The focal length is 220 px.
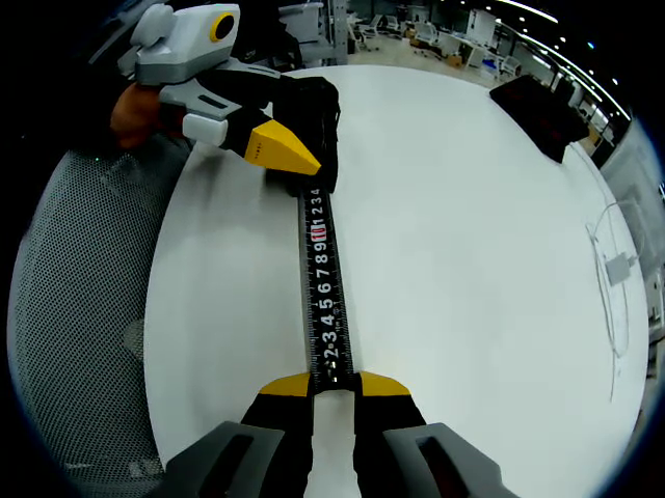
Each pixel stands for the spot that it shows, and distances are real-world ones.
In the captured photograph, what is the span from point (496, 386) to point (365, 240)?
158mm

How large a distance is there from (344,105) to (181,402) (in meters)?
0.375

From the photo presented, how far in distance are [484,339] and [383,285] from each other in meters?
0.091

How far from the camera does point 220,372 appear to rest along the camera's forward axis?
12.8cm

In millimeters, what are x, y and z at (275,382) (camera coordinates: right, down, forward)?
(-27, 54, 87)

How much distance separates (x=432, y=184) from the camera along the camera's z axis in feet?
0.604

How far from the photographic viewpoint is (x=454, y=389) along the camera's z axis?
11.8cm

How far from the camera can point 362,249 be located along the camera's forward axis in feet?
0.526

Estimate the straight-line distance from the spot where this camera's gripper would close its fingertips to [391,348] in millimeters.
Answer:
35

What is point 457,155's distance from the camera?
20.2cm

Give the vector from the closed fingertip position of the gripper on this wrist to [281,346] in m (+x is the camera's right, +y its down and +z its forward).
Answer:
(-0.039, -0.007, 0.010)

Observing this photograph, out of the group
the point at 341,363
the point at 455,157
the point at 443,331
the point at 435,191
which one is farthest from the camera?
the point at 455,157

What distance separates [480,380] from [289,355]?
0.459 feet

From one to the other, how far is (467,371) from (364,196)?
0.161 metres

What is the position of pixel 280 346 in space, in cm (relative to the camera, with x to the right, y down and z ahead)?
(-3.6, 5.5, 13.6)

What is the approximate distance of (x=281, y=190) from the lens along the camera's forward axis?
0.186m

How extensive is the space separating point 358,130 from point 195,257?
0.216m

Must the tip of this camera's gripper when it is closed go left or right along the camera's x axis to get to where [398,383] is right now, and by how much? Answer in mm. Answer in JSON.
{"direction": "right", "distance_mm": 25}

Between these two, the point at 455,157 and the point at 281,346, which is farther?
the point at 455,157

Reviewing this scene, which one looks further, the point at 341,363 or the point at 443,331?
the point at 443,331

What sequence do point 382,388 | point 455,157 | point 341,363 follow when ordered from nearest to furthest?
point 382,388
point 341,363
point 455,157

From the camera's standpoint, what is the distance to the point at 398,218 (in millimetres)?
170

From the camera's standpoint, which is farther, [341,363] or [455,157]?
[455,157]

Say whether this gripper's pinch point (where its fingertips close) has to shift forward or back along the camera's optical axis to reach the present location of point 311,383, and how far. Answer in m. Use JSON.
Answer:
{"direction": "back", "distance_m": 0.032}

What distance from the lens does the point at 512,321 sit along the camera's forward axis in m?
0.133

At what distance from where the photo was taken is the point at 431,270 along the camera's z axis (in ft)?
0.499

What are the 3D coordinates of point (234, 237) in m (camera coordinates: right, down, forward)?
(-0.083, -0.022, 0.170)
